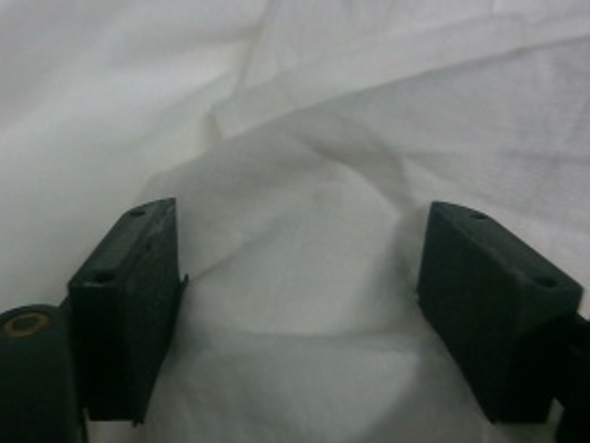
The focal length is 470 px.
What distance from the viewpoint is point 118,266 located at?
0.074 m

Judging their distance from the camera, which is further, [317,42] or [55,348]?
[317,42]

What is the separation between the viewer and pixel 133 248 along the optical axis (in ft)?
0.261

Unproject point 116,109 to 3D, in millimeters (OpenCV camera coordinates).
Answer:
(-59, -37, 152)

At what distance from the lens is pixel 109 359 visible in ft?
0.236

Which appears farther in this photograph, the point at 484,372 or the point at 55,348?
the point at 484,372

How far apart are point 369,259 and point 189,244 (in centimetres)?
4.6

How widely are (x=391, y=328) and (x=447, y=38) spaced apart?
111 millimetres

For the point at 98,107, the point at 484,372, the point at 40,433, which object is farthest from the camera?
the point at 98,107

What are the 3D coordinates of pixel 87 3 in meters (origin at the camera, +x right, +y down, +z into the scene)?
(-0.072, -0.076, 0.157)

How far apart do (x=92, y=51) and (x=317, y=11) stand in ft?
0.260

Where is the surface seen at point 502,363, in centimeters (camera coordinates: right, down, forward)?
(3.3, 2.3, 7.7)

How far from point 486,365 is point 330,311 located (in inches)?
1.41

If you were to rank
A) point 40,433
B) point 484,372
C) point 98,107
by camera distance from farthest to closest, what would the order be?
point 98,107 → point 484,372 → point 40,433

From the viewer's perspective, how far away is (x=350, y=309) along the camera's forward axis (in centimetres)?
10.8

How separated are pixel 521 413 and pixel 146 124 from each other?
0.128 metres

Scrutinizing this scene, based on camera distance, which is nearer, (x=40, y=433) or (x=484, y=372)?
(x=40, y=433)

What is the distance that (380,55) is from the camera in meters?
0.164

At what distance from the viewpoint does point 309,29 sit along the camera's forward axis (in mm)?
165

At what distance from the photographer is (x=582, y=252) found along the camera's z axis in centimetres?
12.0

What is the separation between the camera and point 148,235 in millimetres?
85

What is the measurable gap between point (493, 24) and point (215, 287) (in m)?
0.133

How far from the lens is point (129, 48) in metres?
0.158
